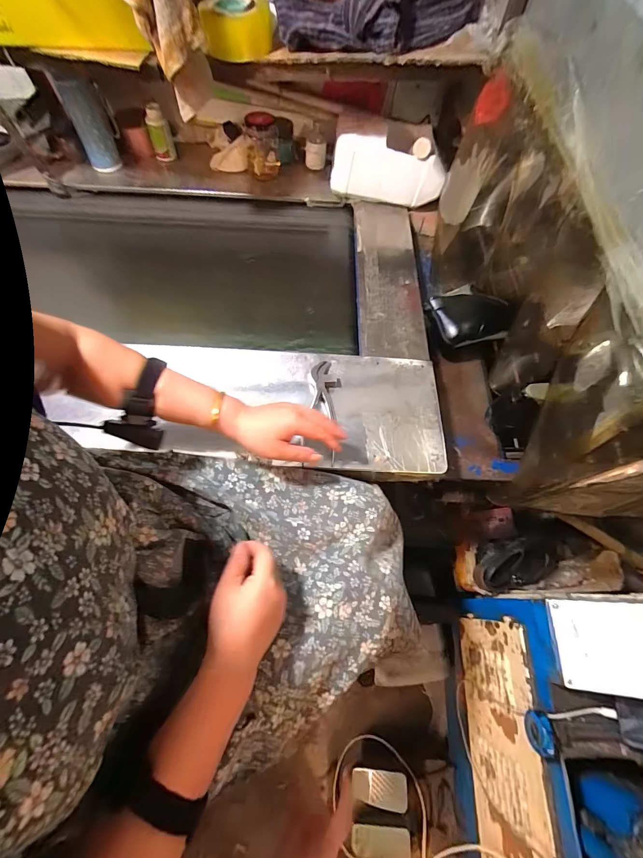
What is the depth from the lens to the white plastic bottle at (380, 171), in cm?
86.5
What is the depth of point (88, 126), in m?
0.772
